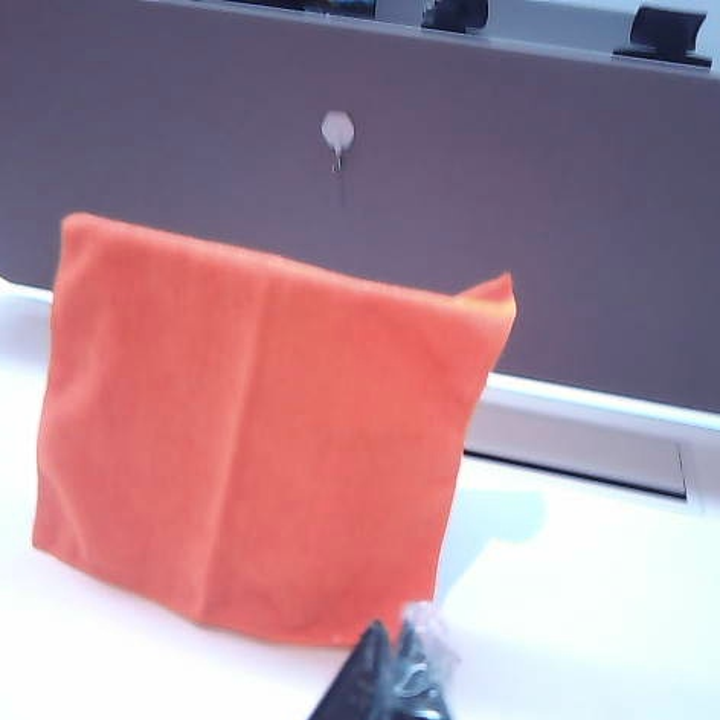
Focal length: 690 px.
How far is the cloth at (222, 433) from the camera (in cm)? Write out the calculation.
True size ≈ 28.3 cm
Edge pixels: (43, 408), (458, 468)
Apparent size = √((458 − 43)² + (468 − 408)²) = 419 px
Distance from the camera = focal length × true size ÷ apparent size = 690 × 28.3 ÷ 419 = 46.6 cm
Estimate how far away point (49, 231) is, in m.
0.76
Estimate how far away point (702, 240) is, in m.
0.63
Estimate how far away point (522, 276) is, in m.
0.68
